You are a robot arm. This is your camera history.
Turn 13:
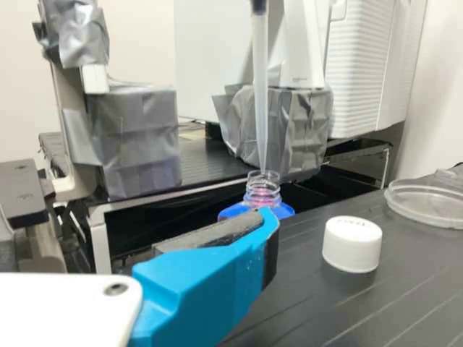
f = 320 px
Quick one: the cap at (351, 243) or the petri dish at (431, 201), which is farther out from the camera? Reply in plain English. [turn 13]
Between the petri dish at (431, 201) and the cap at (351, 243), the one lying at greater depth is the petri dish.
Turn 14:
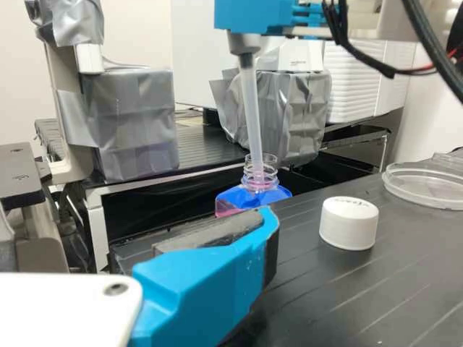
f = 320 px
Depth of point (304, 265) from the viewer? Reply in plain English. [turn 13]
The range from the camera to point (304, 265) is 22.9 centimetres.
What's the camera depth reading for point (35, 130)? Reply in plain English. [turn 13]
Point (35, 130) is at a depth of 84.9 centimetres.
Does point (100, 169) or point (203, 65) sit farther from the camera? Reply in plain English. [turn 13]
Seen from the camera, of point (100, 169) and point (203, 65) the further one is point (203, 65).
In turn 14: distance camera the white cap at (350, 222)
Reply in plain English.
The distance from the camera to the white cap at (350, 222) comes out to 21.9 centimetres.
